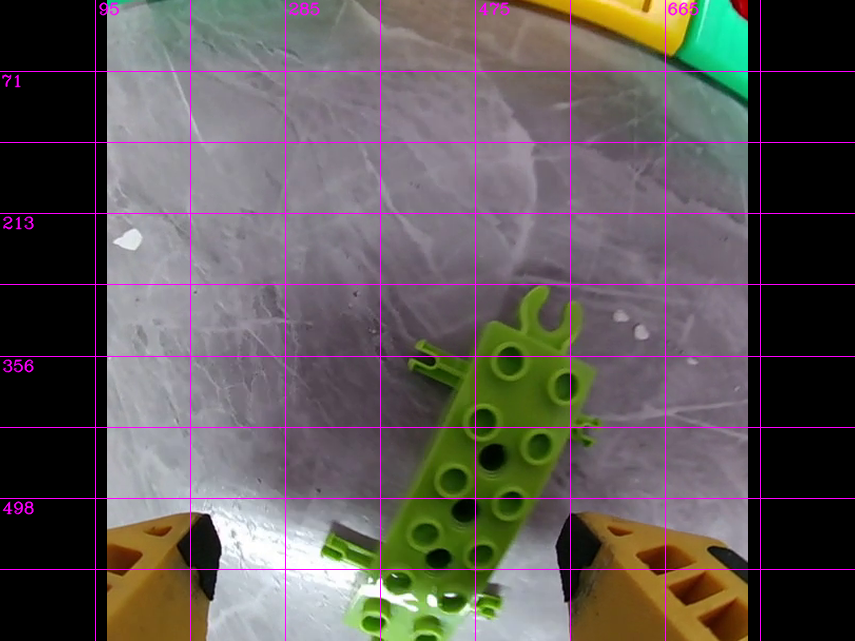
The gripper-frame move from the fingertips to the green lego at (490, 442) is 2.2 cm right, 1.4 cm up and 1.8 cm forward.
